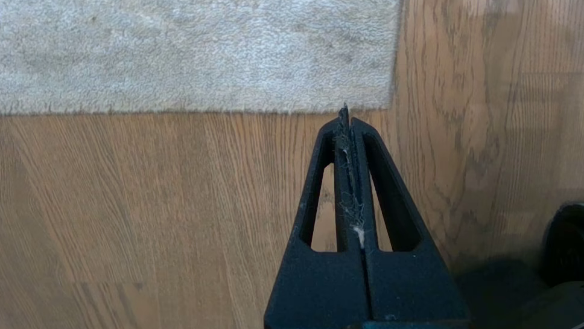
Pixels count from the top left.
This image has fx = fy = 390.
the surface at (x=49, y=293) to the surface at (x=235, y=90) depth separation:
21 centimetres
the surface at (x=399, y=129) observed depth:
49 centimetres
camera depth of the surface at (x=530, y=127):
47 centimetres
